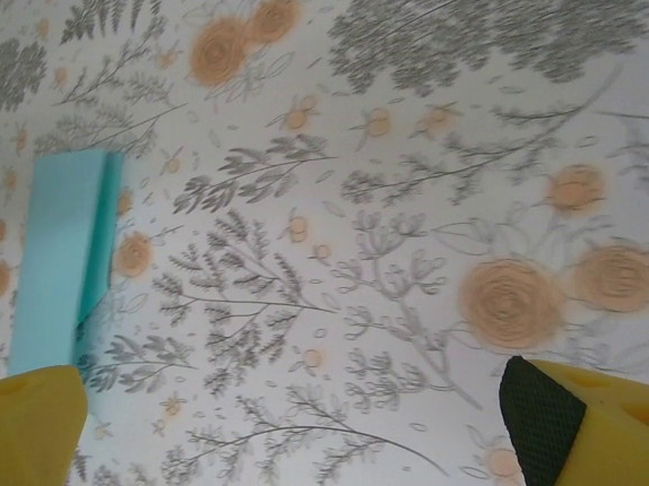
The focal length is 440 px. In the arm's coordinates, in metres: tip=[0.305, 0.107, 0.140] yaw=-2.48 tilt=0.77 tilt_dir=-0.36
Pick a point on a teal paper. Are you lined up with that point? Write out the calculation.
Teal paper: pixel (75, 192)
Spot straight below the gripper: (418, 337)
Offset right in the image ≈ -0.224 m
Offset up in the image ≈ 0.093 m
Image right, in the arm's axes = (cos(yaw), sin(yaw)) = (cos(-2.48), sin(-2.48)) = (-0.789, -0.614)
Image up, in the arm's axes = (-sin(yaw), cos(yaw)) = (0.614, -0.789)
Move = offset right · image right + offset up · image up = -0.224 · (-0.789, -0.614) + 0.093 · (0.614, -0.789) = (0.234, 0.064) m
Goal = tip + move = (0.305, 0.107) + (0.234, 0.064) = (0.539, 0.171) m
Length of the move = √(0.234² + 0.064²) = 0.243 m
Lined up (within 0.02 m)? 0.243 ≥ 0.02, so no
